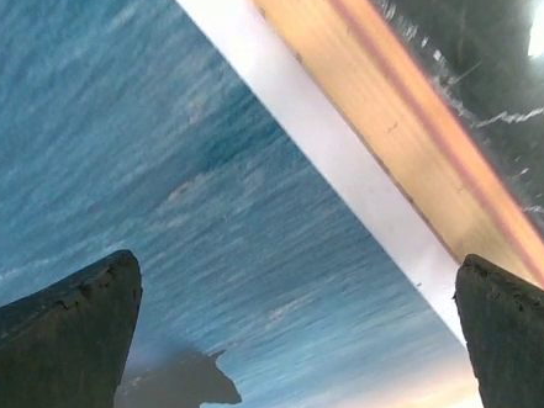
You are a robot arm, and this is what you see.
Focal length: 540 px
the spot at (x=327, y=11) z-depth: 0.127 m
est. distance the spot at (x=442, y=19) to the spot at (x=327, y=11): 0.033 m
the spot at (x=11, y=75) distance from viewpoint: 0.168 m
